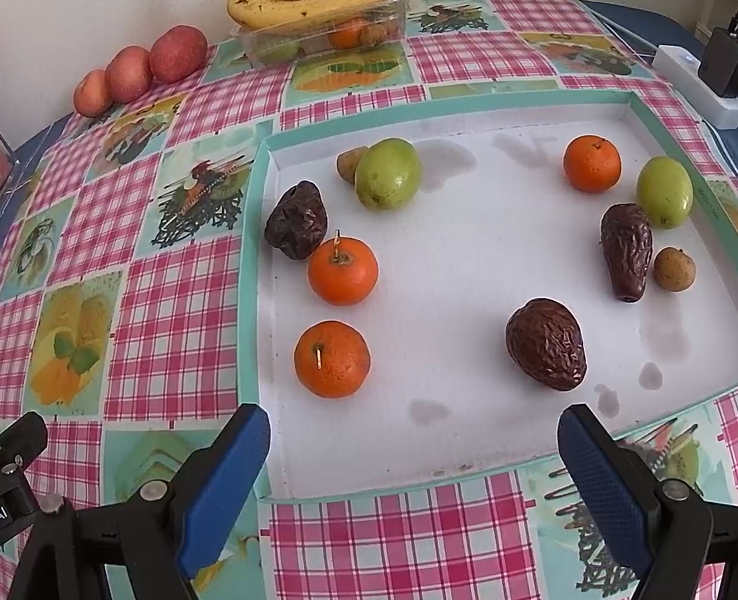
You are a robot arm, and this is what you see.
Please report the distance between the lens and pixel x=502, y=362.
7.3 in
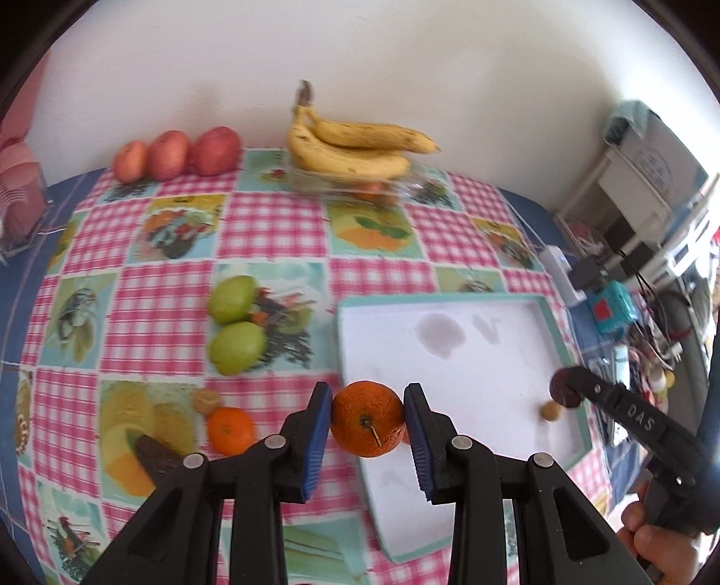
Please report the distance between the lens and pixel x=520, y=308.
13.4 in
